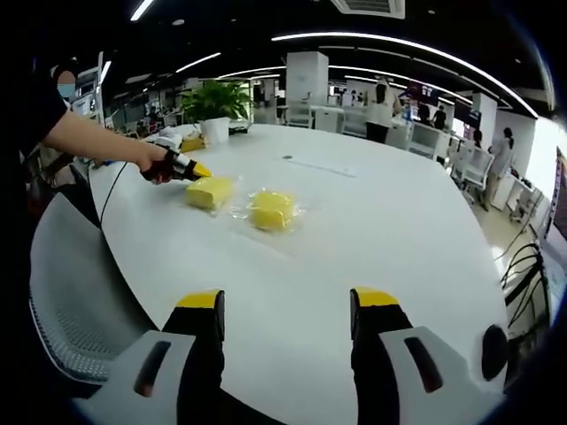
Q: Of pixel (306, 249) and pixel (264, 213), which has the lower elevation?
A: pixel (306, 249)
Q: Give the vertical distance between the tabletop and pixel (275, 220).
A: 2.2 cm
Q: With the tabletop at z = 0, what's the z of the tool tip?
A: 10.4 cm
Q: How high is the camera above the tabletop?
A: 22.3 cm
